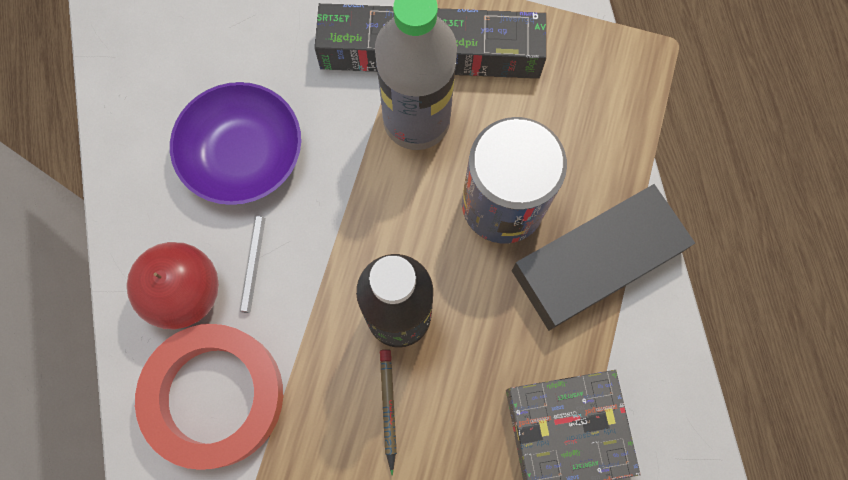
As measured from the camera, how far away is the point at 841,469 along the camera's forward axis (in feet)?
4.937

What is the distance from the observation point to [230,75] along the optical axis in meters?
0.693

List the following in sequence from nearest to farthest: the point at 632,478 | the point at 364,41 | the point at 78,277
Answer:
the point at 632,478
the point at 364,41
the point at 78,277

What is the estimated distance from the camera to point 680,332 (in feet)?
2.079

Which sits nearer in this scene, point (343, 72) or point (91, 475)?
point (343, 72)

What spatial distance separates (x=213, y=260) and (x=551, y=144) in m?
0.308

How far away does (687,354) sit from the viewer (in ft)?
2.063

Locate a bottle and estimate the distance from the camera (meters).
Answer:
(416, 74), 0.542 meters

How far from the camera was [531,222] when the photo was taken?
596 mm

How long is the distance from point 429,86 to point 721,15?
57.78 inches

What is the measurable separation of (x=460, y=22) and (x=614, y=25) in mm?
156

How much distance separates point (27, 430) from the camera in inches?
38.70

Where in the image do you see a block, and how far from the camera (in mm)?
(601, 256), 615 mm

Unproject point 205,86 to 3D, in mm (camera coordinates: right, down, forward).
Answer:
(-204, -143, 690)

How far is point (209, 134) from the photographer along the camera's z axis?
0.672m

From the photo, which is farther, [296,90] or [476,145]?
[296,90]

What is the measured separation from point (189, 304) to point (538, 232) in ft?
0.985

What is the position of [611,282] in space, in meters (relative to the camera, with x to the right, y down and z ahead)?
(0.154, 0.035, 0.609)

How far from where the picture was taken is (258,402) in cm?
59.2
